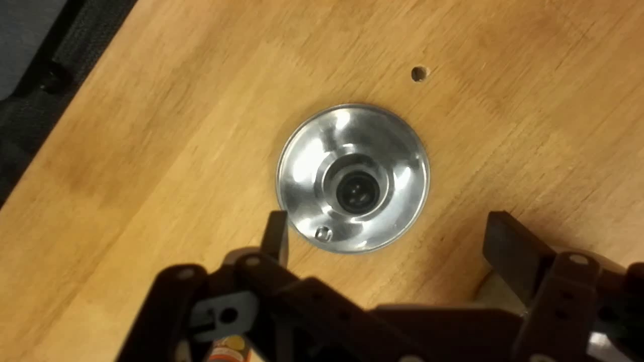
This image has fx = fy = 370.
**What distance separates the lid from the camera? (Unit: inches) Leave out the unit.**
8.2

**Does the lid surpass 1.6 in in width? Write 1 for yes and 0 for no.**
1

